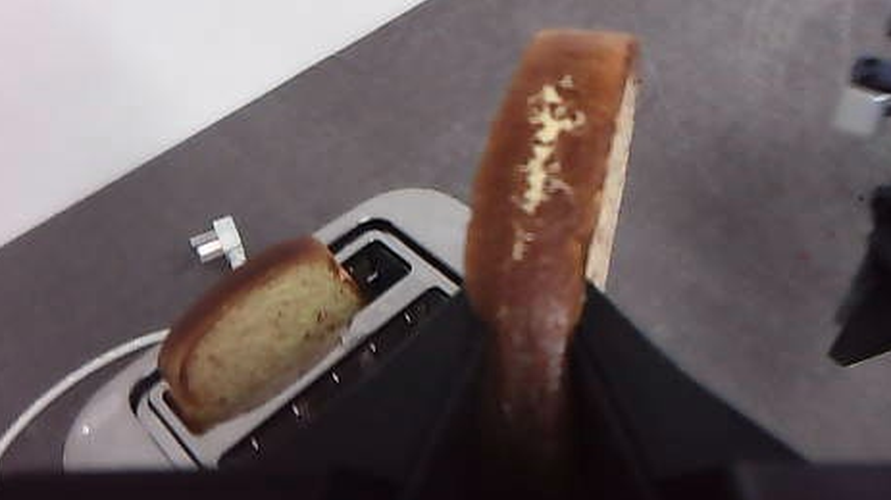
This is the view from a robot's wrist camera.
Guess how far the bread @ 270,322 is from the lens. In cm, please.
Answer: 46.1cm
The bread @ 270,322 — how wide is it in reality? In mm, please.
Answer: 64mm
